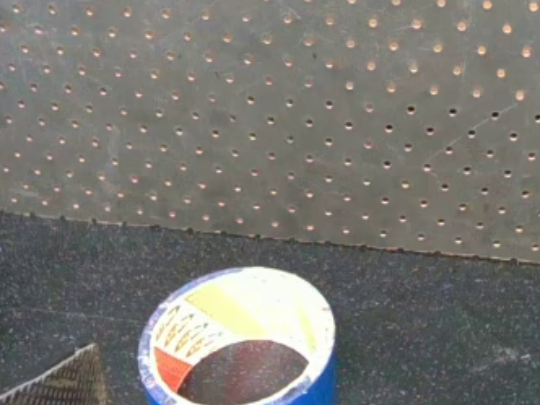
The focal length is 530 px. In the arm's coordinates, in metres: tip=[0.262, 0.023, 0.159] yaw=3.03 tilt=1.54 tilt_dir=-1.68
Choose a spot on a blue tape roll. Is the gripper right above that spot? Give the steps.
Blue tape roll: at (239, 368)
Where the gripper would land: below the image
Error right in the image ≈ -0.059 m
Error up in the image ≈ 0.126 m
Image right, in the arm's axes = (cos(yaw), sin(yaw)) = (cos(3.03), sin(3.03)) = (-0.994, 0.111)
Image up, in the arm's axes = (-sin(yaw), cos(yaw)) = (-0.111, -0.994)
Move = error right × image right + error up × image up = -0.059 × (-0.994, 0.111) + 0.126 × (-0.111, -0.994) = (0.045, -0.132) m
Target = tip + move = (0.262, 0.023) + (0.045, -0.132) = (0.307, -0.109) m
Distance to move = √(0.045² + (-0.132)²) = 0.139 m
Lined up (within 0.02 m)? 0.139 ≥ 0.02, so no
